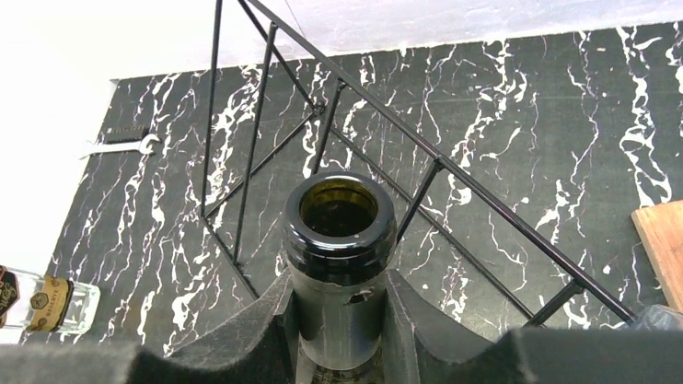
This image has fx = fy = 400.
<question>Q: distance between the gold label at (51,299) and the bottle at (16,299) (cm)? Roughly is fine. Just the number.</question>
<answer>4</answer>
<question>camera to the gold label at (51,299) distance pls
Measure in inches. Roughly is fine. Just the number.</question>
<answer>18</answer>
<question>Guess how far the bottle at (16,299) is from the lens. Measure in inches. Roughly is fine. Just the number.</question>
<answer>17</answer>
